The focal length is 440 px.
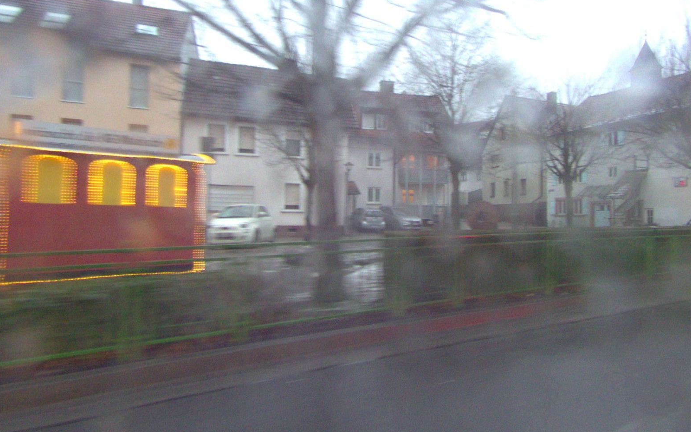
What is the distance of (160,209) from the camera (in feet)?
24.2

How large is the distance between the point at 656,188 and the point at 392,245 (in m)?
29.0

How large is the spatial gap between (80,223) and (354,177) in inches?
1097

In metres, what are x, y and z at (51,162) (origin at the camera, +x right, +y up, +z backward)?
(-4.39, 0.77, -6.45)

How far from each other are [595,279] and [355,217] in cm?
2146

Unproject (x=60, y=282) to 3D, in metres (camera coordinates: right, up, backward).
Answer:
(-4.41, -0.98, -6.73)

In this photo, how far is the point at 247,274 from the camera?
698 cm

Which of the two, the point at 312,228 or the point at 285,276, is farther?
the point at 285,276

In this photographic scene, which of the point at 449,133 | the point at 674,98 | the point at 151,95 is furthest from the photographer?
the point at 151,95

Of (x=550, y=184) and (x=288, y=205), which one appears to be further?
(x=550, y=184)

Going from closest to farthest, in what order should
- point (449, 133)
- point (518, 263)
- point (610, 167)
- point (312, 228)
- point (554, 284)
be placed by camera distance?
point (312, 228) < point (518, 263) < point (554, 284) < point (449, 133) < point (610, 167)

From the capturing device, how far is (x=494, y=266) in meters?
6.47

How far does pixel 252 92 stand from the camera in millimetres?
7286

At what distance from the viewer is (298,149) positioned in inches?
981

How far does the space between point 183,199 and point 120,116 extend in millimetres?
16580

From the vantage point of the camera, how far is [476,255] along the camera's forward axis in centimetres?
629

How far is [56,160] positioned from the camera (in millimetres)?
6491

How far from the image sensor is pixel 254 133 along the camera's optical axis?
24007 mm

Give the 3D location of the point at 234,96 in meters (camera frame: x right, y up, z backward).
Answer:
(-1.84, 1.90, -7.17)

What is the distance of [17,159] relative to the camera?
243 inches

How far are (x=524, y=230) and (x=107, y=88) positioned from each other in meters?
21.2

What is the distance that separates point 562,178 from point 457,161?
5.31m

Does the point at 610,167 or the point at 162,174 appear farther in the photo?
the point at 610,167
